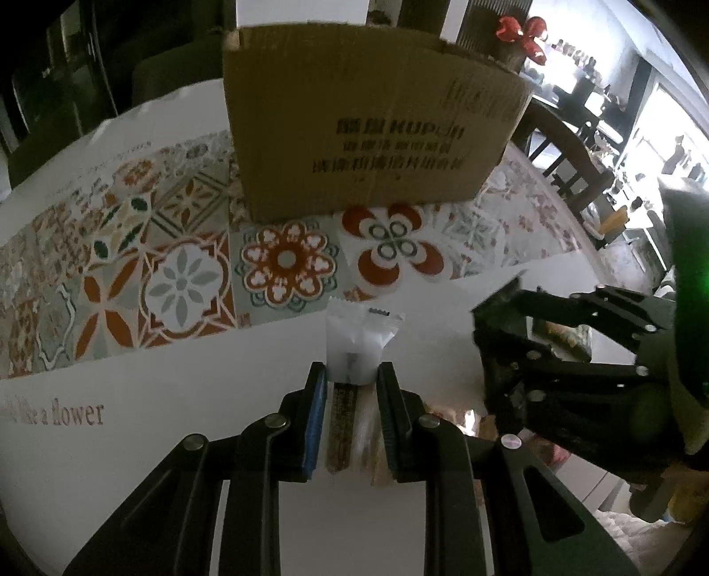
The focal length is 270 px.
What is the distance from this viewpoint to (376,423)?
107 mm

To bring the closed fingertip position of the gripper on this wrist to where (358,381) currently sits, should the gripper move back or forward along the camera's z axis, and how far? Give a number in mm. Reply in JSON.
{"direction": "back", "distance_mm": 21}

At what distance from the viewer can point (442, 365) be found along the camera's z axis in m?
0.19

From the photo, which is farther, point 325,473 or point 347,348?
point 325,473

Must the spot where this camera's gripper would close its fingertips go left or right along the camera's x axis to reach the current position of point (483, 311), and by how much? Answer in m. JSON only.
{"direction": "right", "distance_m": 0.079}

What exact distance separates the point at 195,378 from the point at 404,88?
0.24 meters

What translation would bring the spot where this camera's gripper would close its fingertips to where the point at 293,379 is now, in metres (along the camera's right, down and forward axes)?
(-0.037, 0.016, 0.040)

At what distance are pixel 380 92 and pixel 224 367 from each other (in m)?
0.21

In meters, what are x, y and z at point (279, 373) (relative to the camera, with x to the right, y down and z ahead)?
(-0.047, 0.048, 0.171)

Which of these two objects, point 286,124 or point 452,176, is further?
point 452,176

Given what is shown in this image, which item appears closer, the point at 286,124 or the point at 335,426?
the point at 335,426

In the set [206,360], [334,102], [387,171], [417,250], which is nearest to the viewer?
[334,102]

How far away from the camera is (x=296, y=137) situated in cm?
15.0

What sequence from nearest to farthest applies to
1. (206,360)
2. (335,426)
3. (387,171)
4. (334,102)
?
1. (335,426)
2. (334,102)
3. (206,360)
4. (387,171)

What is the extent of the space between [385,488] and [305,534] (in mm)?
61

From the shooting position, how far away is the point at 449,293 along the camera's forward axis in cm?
21.3

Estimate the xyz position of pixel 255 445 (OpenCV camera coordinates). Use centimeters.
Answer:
(-2.6, 3.9, 6.4)

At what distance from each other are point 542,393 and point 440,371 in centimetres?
9.1

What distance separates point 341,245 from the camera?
220mm

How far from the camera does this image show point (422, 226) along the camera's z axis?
0.24m

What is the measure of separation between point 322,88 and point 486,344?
0.18 meters

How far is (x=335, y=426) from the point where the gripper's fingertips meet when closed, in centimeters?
3.3

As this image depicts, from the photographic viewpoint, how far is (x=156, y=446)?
0.441 feet

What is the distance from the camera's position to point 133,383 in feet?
0.49

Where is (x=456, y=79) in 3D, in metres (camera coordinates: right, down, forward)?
(0.070, -0.147, 0.125)

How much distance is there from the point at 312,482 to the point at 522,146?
2.599 feet

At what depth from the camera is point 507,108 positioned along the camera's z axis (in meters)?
0.15
